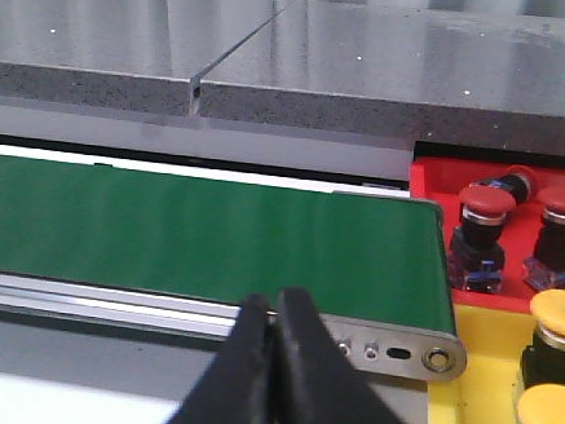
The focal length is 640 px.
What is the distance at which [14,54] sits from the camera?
0.677m

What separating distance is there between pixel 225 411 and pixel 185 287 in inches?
10.77

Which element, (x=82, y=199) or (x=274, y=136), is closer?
(x=82, y=199)

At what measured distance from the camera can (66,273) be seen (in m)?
0.353

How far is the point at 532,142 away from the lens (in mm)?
593

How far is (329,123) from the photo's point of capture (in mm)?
618

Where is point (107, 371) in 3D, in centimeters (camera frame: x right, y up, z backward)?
(-10.5, -9.5, -38.9)

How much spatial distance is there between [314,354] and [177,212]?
34.2 cm

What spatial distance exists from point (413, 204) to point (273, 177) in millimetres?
230

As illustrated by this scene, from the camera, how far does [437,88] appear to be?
2.120ft

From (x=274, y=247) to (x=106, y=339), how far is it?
125 millimetres

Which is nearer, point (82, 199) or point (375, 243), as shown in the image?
point (375, 243)

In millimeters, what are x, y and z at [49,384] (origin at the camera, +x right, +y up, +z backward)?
(-135, -100, -378)

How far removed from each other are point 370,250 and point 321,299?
0.065 meters

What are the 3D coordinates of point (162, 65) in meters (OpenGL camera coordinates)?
(-0.130, 0.159, -0.678)

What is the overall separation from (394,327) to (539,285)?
7.95 inches

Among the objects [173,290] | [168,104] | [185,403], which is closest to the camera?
[185,403]

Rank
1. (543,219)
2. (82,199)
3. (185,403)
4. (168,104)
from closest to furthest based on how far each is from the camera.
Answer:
(185,403), (82,199), (543,219), (168,104)

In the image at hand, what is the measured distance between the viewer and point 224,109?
0.632 meters

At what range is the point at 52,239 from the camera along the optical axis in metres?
0.385

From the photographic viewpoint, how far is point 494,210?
0.442 m

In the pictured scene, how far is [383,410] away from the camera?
79 millimetres

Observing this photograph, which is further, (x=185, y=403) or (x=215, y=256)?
(x=215, y=256)
